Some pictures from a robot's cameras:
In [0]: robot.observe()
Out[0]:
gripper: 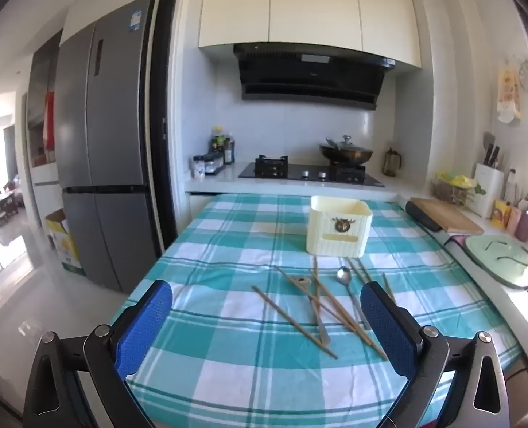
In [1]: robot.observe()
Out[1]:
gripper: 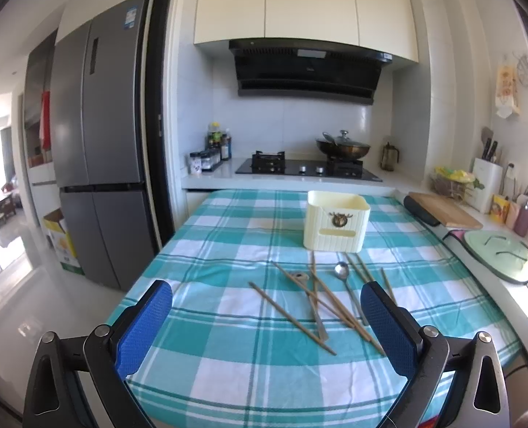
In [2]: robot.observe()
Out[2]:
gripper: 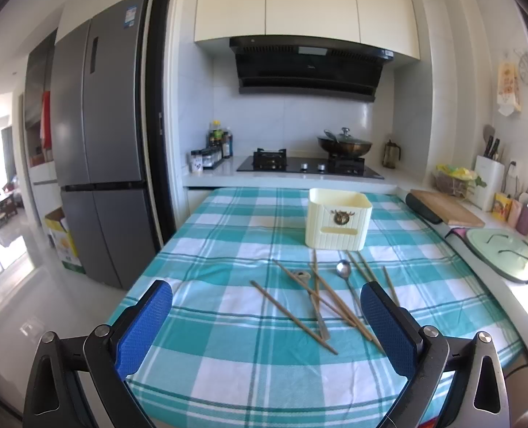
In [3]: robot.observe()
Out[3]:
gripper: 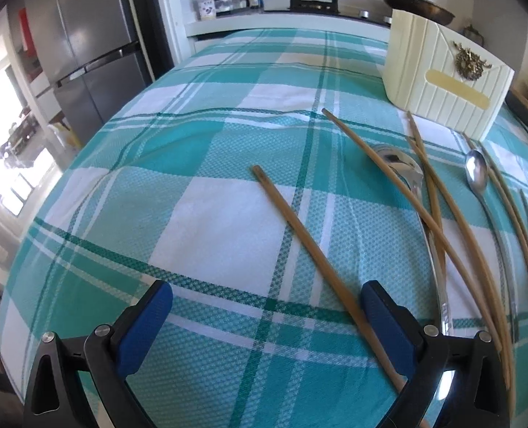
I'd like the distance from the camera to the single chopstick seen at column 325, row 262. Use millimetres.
Estimated at 119mm.
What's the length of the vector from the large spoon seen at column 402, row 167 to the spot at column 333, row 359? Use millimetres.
It comes to 142mm.
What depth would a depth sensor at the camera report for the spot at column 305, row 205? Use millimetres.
The depth is 142mm.
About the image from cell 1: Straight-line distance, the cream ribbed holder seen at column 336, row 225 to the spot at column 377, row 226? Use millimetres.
About 275mm, straight-line.
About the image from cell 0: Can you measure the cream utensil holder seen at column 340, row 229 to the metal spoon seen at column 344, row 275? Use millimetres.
Estimated: 119mm.
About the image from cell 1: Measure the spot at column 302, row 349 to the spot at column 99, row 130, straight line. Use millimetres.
roughly 1259mm
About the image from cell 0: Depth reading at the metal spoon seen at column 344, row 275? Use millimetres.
It's about 468mm away.
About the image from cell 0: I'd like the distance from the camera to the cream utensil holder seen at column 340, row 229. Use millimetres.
The camera is 532mm from the cream utensil holder seen at column 340, row 229.
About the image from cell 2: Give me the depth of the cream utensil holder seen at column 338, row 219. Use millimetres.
Approximately 523mm.
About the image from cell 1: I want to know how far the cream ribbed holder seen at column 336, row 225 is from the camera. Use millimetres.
About 532mm.
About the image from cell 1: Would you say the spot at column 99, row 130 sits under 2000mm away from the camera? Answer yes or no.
Yes
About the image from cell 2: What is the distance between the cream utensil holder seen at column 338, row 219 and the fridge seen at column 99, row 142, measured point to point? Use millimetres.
Approximately 1188mm.
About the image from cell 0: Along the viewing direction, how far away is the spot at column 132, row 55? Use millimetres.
Estimated at 741mm.
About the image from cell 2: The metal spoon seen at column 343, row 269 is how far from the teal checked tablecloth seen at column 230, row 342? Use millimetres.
approx 286mm
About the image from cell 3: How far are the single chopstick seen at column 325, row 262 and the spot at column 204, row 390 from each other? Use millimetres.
Straight line: 95mm.
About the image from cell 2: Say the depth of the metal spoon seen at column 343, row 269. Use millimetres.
About 464mm.
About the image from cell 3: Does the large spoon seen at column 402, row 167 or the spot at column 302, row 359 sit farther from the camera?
That would be the large spoon seen at column 402, row 167.
